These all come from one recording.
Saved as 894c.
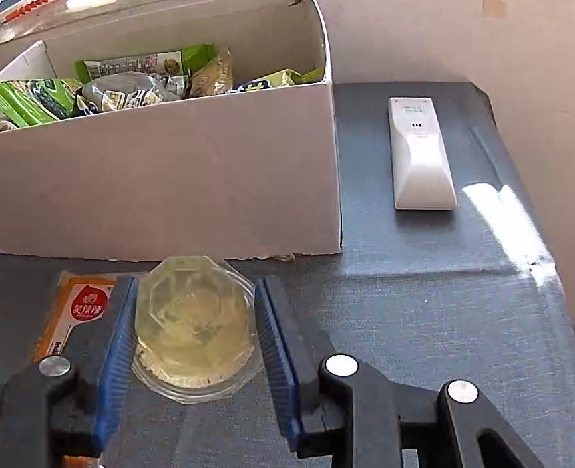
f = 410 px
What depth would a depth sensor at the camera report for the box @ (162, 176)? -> About 22.0 cm
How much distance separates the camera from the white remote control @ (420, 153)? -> About 29.0 cm
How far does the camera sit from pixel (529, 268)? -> About 23.7 cm
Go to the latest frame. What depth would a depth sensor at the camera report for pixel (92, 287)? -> About 24.7 cm
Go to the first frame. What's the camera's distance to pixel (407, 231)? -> About 27.4 cm
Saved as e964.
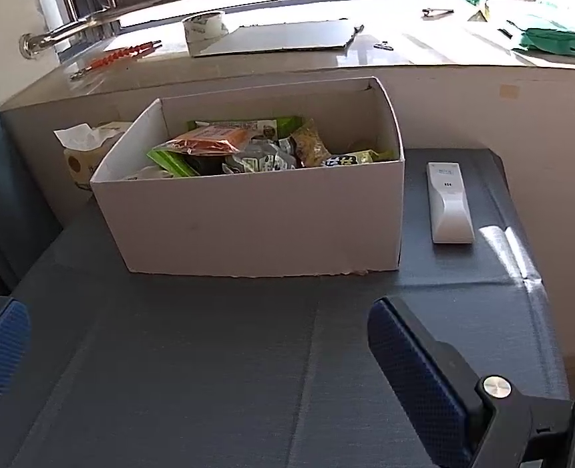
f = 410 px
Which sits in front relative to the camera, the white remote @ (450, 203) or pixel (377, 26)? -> The white remote @ (450, 203)
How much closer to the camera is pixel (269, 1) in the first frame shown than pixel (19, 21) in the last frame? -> 38.1 cm
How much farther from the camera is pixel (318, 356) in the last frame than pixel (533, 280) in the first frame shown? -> 10.1 cm
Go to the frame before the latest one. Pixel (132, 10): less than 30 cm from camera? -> No
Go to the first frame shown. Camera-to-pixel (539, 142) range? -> About 45.1 cm
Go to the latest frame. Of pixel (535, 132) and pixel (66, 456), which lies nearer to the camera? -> Pixel (66, 456)
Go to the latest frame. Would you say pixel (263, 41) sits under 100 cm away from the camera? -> Yes
